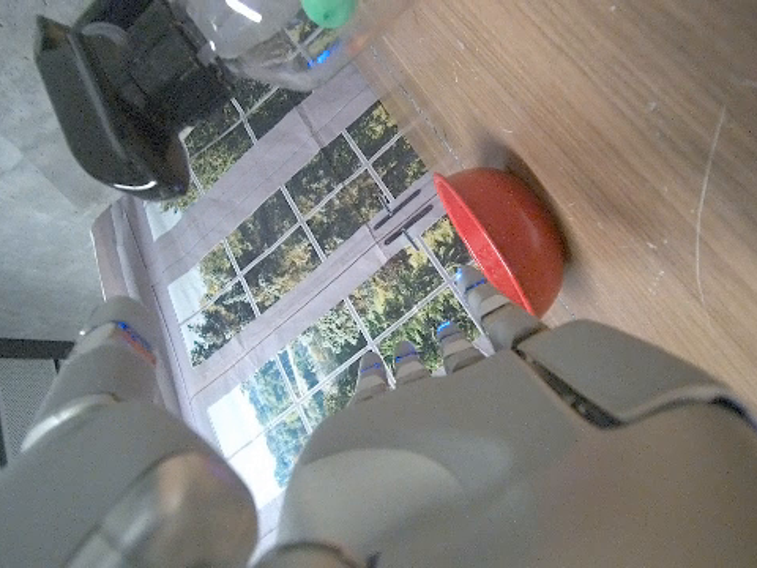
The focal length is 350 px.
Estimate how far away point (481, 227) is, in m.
0.249
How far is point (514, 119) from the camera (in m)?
0.239
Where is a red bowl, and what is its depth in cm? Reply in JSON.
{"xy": [503, 223], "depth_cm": 25.5}
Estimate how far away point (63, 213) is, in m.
1.110
